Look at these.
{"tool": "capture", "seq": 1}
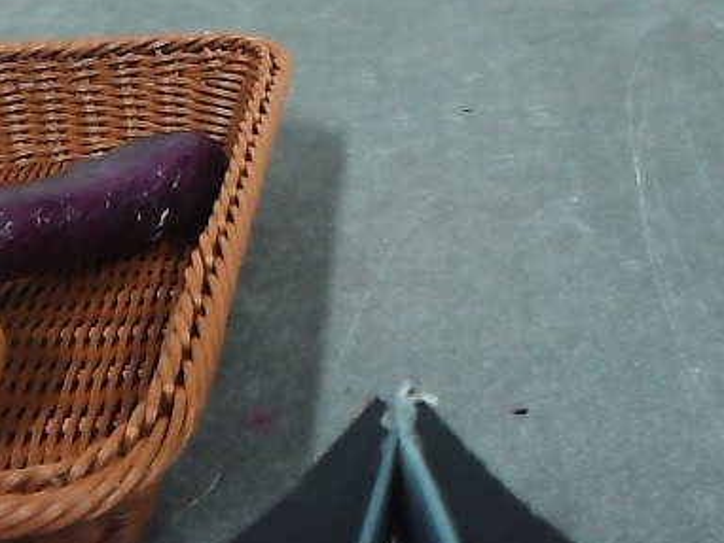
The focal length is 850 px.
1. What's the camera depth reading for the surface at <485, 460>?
Approx. 27.3 centimeters.
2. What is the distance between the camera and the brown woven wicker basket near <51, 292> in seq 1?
Approx. 34.1 centimeters.
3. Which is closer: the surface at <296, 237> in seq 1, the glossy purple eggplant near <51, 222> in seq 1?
The glossy purple eggplant near <51, 222> in seq 1.
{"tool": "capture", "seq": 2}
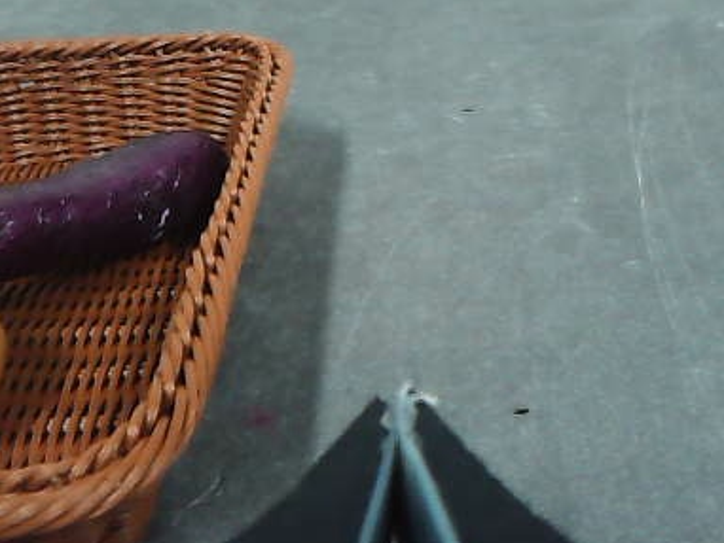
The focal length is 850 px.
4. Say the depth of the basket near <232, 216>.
Approx. 29.9 centimeters.
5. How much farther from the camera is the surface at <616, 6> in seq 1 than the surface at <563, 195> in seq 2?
21.2 centimeters.
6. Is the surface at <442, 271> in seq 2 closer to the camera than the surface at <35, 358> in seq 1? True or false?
False.
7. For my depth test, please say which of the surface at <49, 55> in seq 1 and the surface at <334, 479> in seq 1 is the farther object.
The surface at <49, 55> in seq 1.
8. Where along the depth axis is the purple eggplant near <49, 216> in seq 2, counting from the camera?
Approx. 30.7 centimeters.
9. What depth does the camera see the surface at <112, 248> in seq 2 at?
Approx. 33.4 centimeters.
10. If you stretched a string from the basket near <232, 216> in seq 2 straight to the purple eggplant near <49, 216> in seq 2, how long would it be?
Approx. 6.5 centimeters.
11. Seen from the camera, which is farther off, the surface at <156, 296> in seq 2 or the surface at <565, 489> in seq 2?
The surface at <156, 296> in seq 2.
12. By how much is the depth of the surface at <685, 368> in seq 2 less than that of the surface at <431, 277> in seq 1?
5.6 centimeters.
